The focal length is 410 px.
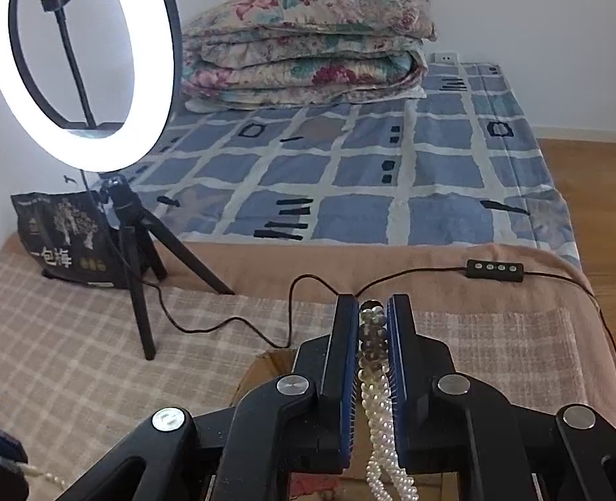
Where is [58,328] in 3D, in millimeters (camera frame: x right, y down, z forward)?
(-355, 118, 489)

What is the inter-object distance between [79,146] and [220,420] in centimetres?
36.1

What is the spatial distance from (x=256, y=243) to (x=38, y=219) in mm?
350

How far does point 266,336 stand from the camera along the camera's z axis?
43.6cm

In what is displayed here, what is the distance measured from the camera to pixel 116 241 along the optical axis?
0.499m

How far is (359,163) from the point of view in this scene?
0.746m

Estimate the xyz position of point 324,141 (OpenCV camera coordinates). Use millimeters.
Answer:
(32, -231, 846)

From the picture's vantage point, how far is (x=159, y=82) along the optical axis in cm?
26.3

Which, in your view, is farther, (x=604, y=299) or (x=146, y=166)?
(x=146, y=166)

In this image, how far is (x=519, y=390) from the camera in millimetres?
318

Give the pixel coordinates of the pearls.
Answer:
(387,449)

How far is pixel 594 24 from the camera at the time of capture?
992 mm

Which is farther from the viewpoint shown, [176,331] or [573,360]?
[176,331]

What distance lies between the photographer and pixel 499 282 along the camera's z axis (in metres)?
0.430

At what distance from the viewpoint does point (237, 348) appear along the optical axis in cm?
42.9

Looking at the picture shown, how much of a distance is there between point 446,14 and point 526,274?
3.789 ft

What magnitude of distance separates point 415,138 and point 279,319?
0.515 meters

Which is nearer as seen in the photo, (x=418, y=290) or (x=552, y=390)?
(x=552, y=390)
